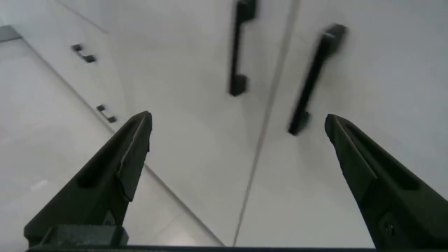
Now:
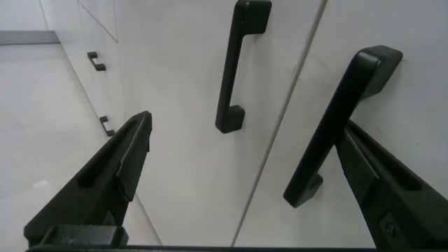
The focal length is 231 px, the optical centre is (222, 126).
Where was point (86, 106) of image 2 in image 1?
[73, 98]
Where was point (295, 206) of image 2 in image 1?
[295, 134]
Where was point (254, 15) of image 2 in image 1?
[248, 8]
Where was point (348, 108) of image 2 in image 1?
[320, 66]
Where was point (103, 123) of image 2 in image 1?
[101, 111]
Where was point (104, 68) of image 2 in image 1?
[94, 59]
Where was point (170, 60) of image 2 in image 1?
[172, 45]
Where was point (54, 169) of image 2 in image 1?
[64, 162]
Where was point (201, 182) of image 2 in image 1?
[217, 140]
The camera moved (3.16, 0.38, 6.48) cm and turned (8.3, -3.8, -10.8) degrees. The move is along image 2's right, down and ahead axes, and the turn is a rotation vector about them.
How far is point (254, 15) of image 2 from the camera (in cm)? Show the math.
Match in image 1: (248, 8)
Lens distortion: small
Corrected for the turn = (248, 8) rotated by (-8.3, 3.8, 10.8) degrees = (279, 54)
Shift in y = 54 - 15 = 39 px
Pixels from centre = 54 - 126 = -72 px
Depth = (focal length · move down - pixels from centre · move ahead) / shift = (231 · 0.38 - (-72) · 6.48) / 39 = (87.78 - (-466.56)) / 39 = 554.34 / 39 = 14.2 cm
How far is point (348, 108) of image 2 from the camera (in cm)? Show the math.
Match in image 1: (320, 66)
Lens distortion: small
Corrected for the turn = (320, 66) rotated by (-8.3, 3.8, 10.8) degrees = (343, 120)
Shift in y = 120 - 108 = 12 px
Pixels from centre = 120 - 126 = -6 px
Depth = (focal length · move down - pixels from centre · move ahead) / shift = (231 · 0.38 - (-6) · 6.48) / 12 = (87.78 - (-38.88)) / 12 = 126.66 / 12 = 10.6 cm
